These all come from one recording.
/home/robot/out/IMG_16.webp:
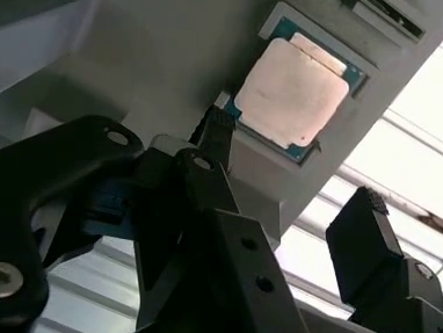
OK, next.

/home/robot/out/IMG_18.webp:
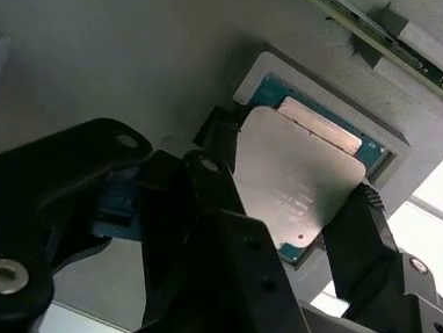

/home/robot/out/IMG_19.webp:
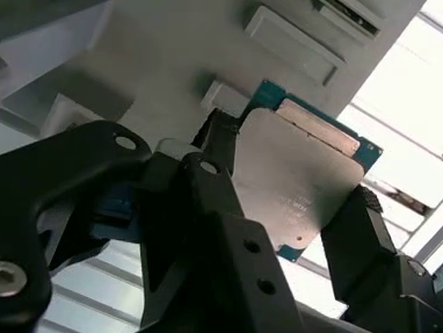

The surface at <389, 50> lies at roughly 10in from the camera.
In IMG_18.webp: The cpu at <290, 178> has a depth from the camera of 6in.
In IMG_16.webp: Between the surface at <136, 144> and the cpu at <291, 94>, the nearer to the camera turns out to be the surface at <136, 144>.
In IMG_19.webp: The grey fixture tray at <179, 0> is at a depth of 10in.
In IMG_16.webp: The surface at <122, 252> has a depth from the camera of 11in.
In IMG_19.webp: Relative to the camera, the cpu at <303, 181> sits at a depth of 6in.
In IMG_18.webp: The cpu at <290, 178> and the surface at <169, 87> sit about 2in from each other.
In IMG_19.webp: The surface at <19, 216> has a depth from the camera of 3in.
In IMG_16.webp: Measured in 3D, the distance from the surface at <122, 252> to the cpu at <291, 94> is 6in.
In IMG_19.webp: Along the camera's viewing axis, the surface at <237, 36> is 10in out.
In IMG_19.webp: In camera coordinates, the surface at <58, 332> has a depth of 15in.
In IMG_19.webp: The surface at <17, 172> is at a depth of 3in.
